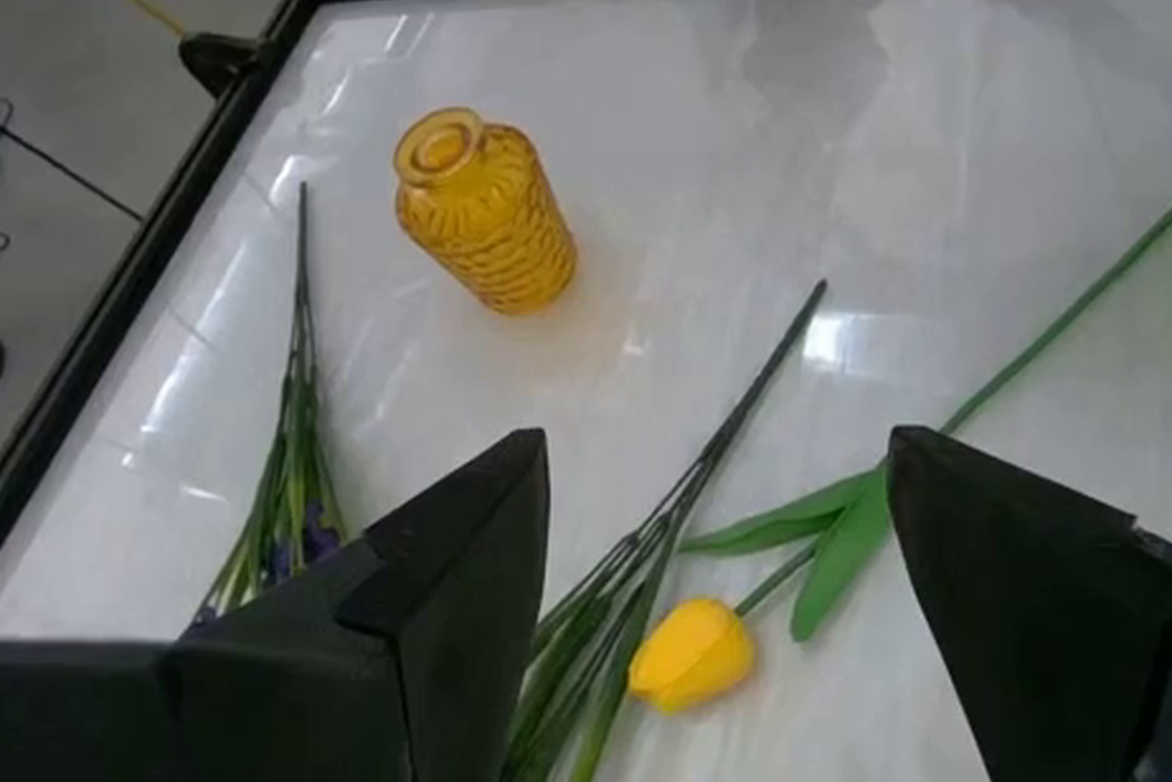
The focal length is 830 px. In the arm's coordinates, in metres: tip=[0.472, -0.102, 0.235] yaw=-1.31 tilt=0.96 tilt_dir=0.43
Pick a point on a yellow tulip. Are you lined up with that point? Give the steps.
Yellow tulip: at (696, 653)
Spot straight below the gripper: (817, 733)
Gap right in the picture ≈ -0.039 m
Gap up in the picture ≈ 0.025 m
Picture right, in the arm's axes = (cos(yaw), sin(yaw)) = (cos(-1.31), sin(-1.31)) = (0.258, -0.966)
Picture up, in the arm's axes = (-sin(yaw), cos(yaw)) = (0.966, 0.258)
Move = gap right × picture right + gap up × picture up = -0.039 × (0.258, -0.966) + 0.025 × (0.966, 0.258) = (0.014, 0.044) m
New position = tip + move = (0.472, -0.102) + (0.014, 0.044) = (0.486, -0.058) m
Length of the move = √(0.014² + 0.044²) = 0.046 m
Lined up (within 0.02 m)? 0.046 ≥ 0.02, so no
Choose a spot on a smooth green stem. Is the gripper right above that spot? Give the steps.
Smooth green stem: at (787, 569)
Spot straight below the gripper: (817, 733)
Gap right in the picture ≈ -0.004 m
Gap up in the picture ≈ 0.057 m
Picture right, in the arm's axes = (cos(yaw), sin(yaw)) = (cos(-1.31), sin(-1.31)) = (0.258, -0.966)
Picture up, in the arm's axes = (-sin(yaw), cos(yaw)) = (0.966, 0.258)
Move = gap right × picture right + gap up × picture up = -0.004 × (0.258, -0.966) + 0.057 × (0.966, 0.258) = (0.054, 0.019) m
New position = tip + move = (0.472, -0.102) + (0.054, 0.019) = (0.526, -0.083) m
Length of the move = √(0.054² + 0.019²) = 0.057 m
Lined up (within 0.02 m)? 0.057 ≥ 0.02, so no
